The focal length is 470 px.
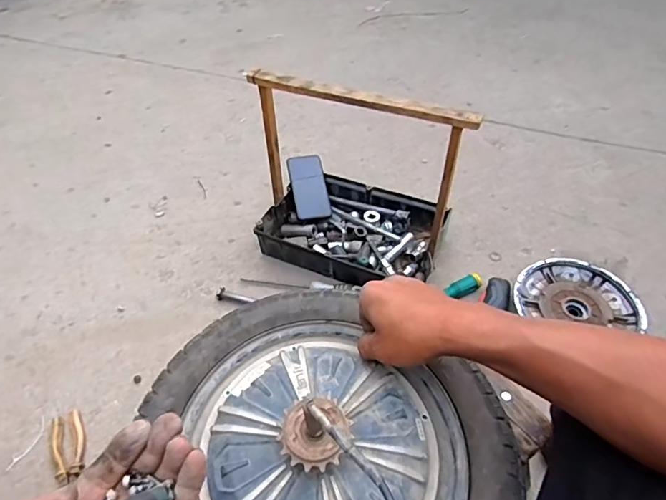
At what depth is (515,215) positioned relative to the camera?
110.0 cm

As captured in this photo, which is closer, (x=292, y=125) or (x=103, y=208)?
(x=103, y=208)

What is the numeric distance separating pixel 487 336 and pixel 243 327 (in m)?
0.268

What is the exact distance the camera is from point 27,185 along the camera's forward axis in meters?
1.215

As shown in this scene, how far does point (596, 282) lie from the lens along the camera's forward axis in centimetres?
92.4

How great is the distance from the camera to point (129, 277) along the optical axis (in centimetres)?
101.1

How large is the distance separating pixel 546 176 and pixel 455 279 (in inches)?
16.31

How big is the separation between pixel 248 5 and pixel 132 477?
76.57 inches

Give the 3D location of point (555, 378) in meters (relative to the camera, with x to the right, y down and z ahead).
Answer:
(0.168, 0.097, 0.357)

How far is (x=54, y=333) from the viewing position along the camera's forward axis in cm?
92.2

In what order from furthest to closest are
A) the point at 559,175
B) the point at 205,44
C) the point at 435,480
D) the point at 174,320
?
the point at 205,44 → the point at 559,175 → the point at 174,320 → the point at 435,480

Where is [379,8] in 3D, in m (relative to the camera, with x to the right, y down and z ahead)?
(0.176, -0.921, 1.765)

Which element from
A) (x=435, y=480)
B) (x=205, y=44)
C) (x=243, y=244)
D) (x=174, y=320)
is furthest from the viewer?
(x=205, y=44)

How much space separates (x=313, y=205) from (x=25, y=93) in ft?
3.743

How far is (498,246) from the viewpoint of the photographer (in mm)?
1035

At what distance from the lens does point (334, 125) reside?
4.396 ft

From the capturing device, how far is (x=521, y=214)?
110.5 centimetres

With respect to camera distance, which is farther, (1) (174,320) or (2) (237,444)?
(1) (174,320)

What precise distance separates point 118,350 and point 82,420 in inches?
5.38

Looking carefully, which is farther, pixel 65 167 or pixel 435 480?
pixel 65 167

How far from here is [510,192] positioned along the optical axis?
1.146 m

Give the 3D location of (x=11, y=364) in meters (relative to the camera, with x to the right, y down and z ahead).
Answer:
(-0.615, 0.219, 0.888)

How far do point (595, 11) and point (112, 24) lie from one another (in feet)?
5.799
